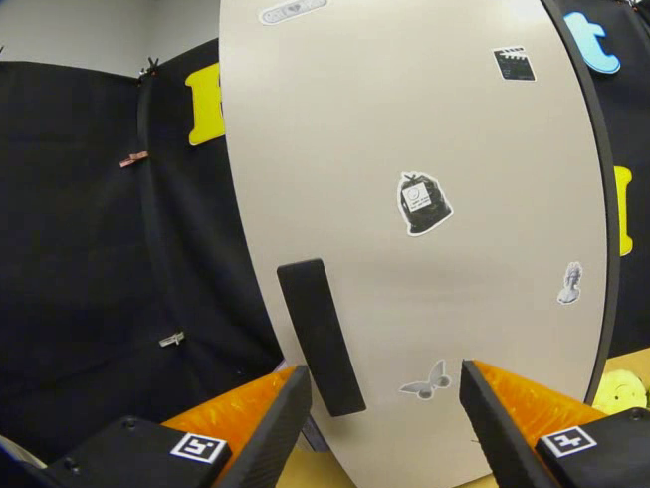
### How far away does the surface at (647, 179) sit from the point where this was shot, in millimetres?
537 millimetres

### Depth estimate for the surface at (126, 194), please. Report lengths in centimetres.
84.8 centimetres

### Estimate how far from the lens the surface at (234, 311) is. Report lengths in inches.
35.0 inches

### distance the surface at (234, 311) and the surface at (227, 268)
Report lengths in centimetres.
14.0 centimetres

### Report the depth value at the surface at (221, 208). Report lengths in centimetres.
86.9 centimetres

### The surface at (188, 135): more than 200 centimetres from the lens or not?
no

